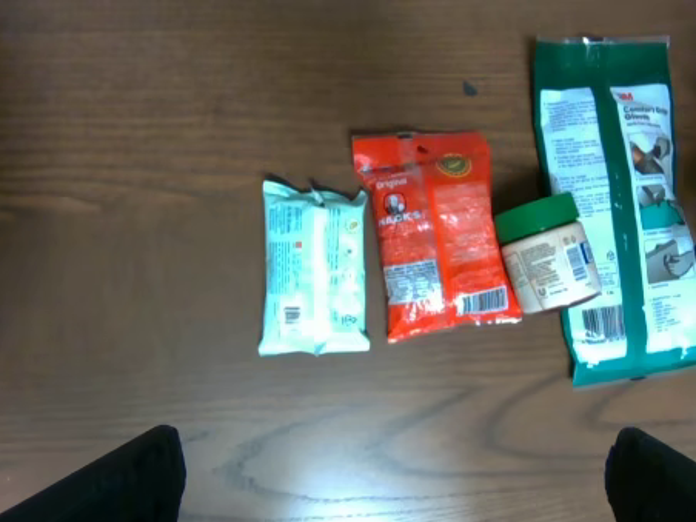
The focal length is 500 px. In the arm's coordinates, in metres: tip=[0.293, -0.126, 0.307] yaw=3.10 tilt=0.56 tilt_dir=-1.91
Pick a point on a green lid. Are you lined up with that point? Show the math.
Green lid: pixel (550, 213)
Where the gripper would land: (320, 350)
Error right in the image: about 0.166 m
Error up in the image: about 0.105 m
Image right, in the arm's axes = (cos(yaw), sin(yaw)) = (cos(3.10), sin(3.10)) = (-0.999, 0.042)
Image up, in the arm's axes = (-sin(yaw), cos(yaw)) = (-0.042, -0.999)
Move = error right * image right + error up * image up = 0.166 * (-0.999, 0.042) + 0.105 * (-0.042, -0.999) = (-0.170, -0.098) m
Goal = tip + move = (0.293, -0.126) + (-0.170, -0.098) = (0.123, -0.224) m
Distance to move = sqrt((-0.170)^2 + (-0.098)^2) = 0.196 m
Lined up (within 0.02 m)? 0.196 >= 0.02, so no
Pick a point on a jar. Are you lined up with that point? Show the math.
Jar: pixel (550, 267)
Where the gripper would land: (320, 350)
Error right in the image: about 0.166 m
Error up in the image: about 0.065 m
Image right, in the arm's axes = (cos(yaw), sin(yaw)) = (cos(3.10), sin(3.10)) = (-0.999, 0.042)
Image up, in the arm's axes = (-sin(yaw), cos(yaw)) = (-0.042, -0.999)
Move = error right * image right + error up * image up = 0.166 * (-0.999, 0.042) + 0.065 * (-0.042, -0.999) = (-0.169, -0.058) m
Goal = tip + move = (0.293, -0.126) + (-0.169, -0.058) = (0.124, -0.184) m
Distance to move = sqrt((-0.169)^2 + (-0.058)^2) = 0.179 m
Lined up (within 0.02 m)? 0.179 >= 0.02, so no
